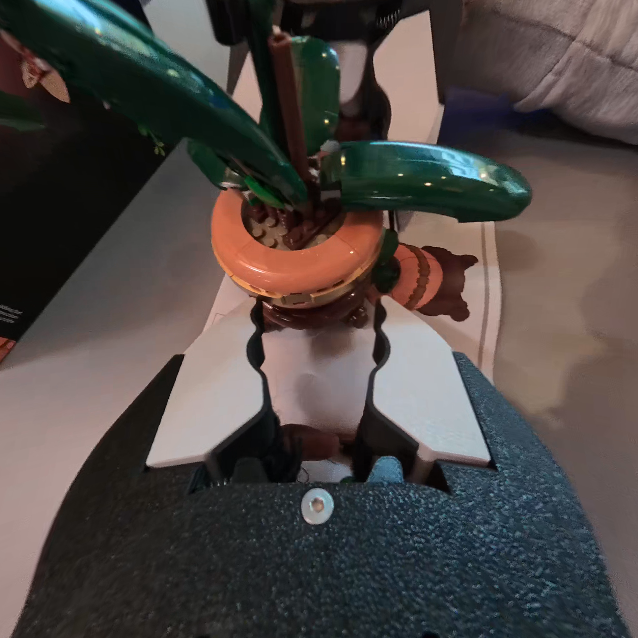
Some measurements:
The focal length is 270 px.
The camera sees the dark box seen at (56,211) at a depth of 18 cm.
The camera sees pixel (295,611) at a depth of 4 cm.
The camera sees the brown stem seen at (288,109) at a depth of 8 cm.
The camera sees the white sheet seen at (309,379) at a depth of 16 cm.
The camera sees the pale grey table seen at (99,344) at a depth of 18 cm.
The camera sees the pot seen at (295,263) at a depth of 11 cm.
